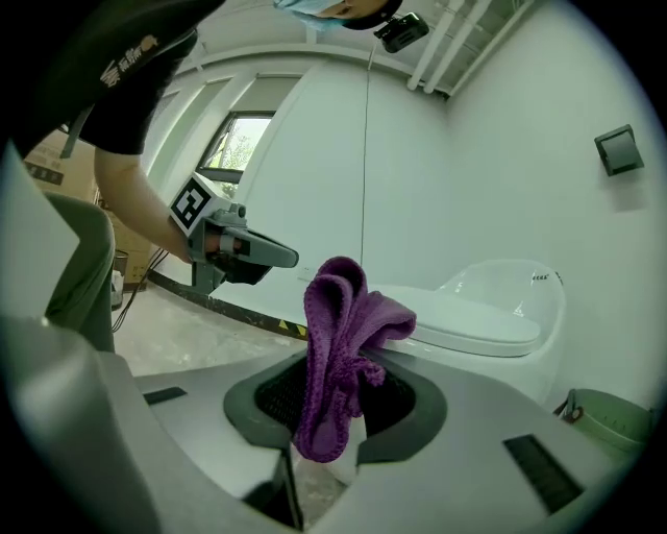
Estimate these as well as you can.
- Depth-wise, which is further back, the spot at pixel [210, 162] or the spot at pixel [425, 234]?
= spot at pixel [210, 162]
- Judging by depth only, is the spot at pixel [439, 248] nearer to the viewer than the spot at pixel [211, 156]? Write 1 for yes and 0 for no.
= 1
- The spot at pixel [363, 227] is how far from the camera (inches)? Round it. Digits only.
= 38
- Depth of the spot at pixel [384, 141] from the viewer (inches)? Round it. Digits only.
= 39
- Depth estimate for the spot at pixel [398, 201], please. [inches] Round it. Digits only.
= 39
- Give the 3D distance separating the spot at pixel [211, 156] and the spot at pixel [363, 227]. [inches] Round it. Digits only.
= 68
